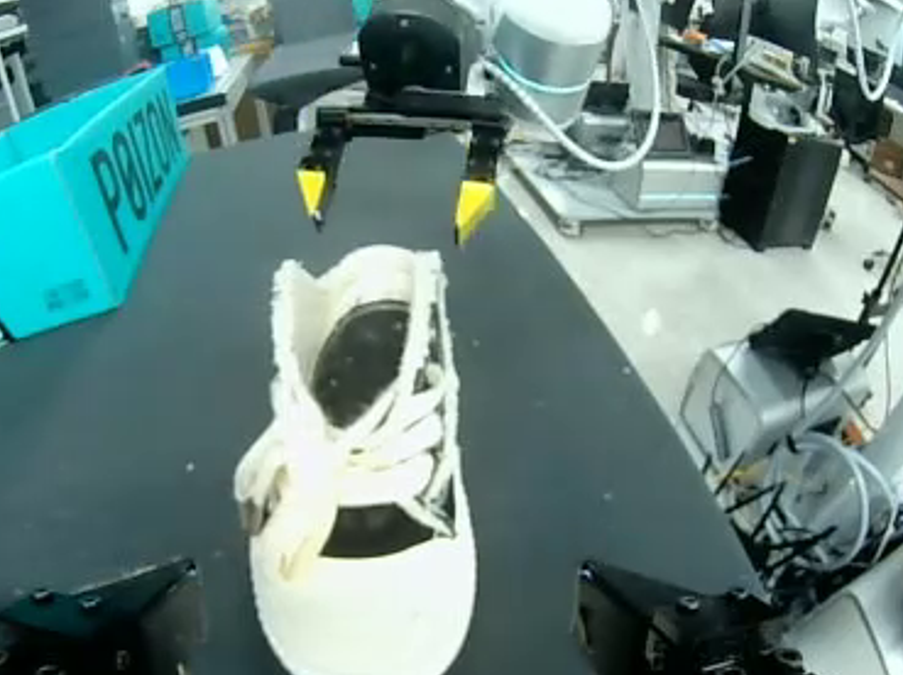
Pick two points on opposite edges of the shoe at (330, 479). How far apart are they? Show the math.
True span: about 9.2 cm
Edges: (235, 489), (459, 466)
Apparent span = sqrt((459 - 235)^2 + (489 - 466)^2) = 225 px
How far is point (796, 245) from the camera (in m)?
1.747
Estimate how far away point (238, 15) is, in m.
4.614
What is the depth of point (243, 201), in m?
0.536
